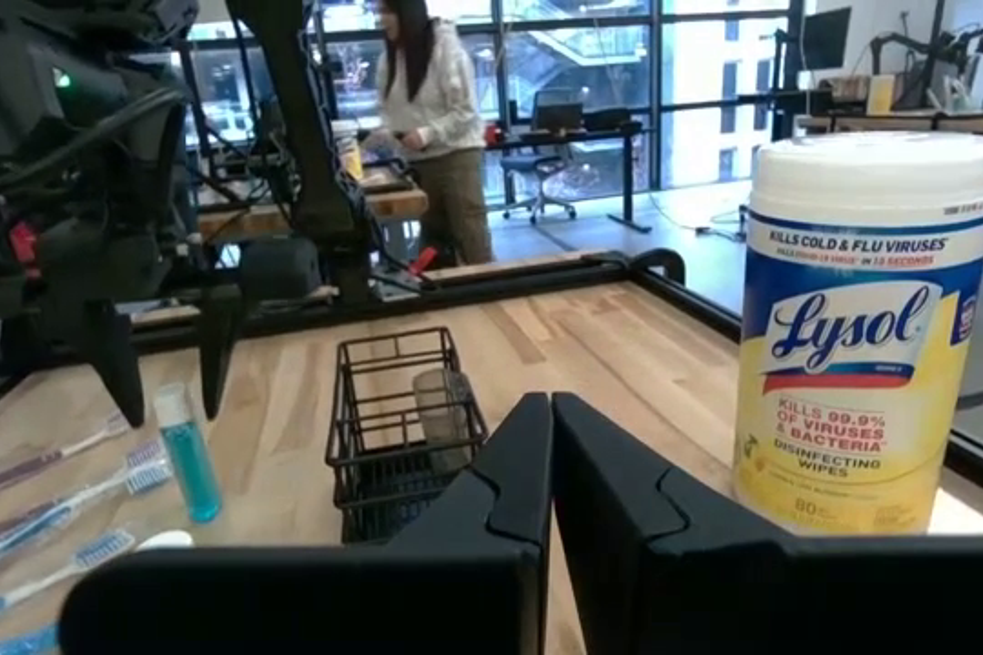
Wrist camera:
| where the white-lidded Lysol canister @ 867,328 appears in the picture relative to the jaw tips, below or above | above |
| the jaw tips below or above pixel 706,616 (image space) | above |
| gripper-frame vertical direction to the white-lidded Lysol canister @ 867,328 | down |
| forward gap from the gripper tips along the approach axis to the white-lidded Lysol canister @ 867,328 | 15.7cm |
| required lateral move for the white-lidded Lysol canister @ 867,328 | right |
